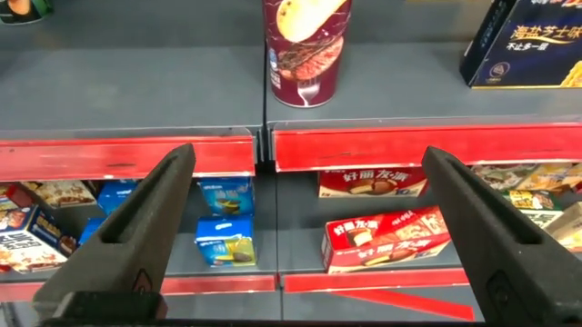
pixel (378, 275) depth from viewpoint (cm)	56.1
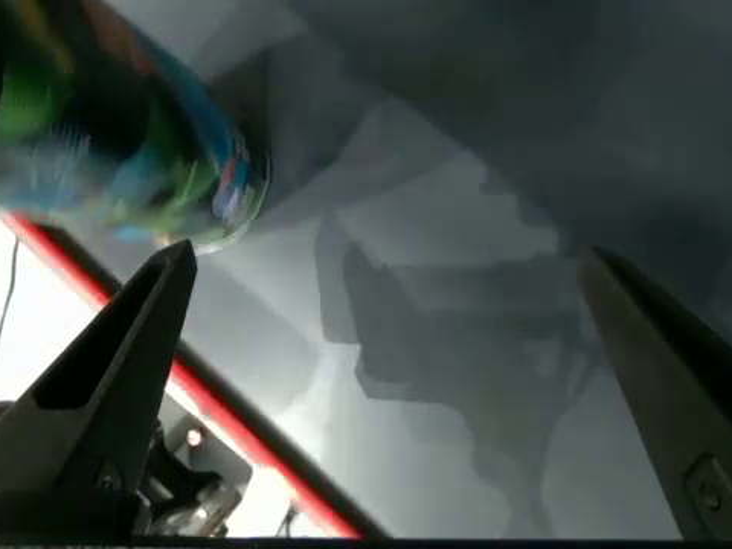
pixel (673, 435) depth from viewpoint (cm)	8.9
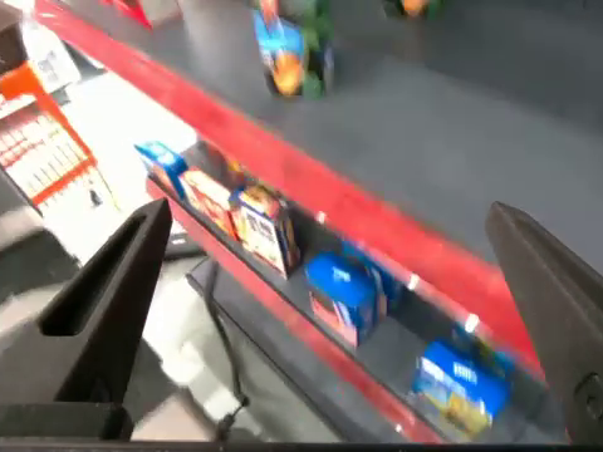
pixel (368, 170) depth from viewpoint (cm)	29.5
